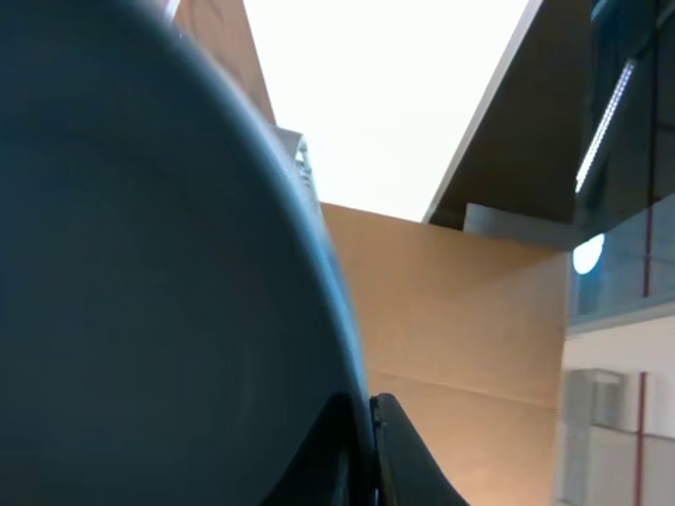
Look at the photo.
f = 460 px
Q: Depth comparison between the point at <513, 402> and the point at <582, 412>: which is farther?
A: point at <582, 412>
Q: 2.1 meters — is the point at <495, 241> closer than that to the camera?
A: Yep
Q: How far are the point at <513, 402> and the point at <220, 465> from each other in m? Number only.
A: 1.19
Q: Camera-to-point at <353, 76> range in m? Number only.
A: 0.73
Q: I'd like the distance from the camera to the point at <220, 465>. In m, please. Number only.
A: 0.13
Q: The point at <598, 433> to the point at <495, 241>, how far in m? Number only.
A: 1.53
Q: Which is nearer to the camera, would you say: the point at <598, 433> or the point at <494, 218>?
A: point at <494, 218>
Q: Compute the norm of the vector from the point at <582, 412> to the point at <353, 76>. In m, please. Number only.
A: 2.36
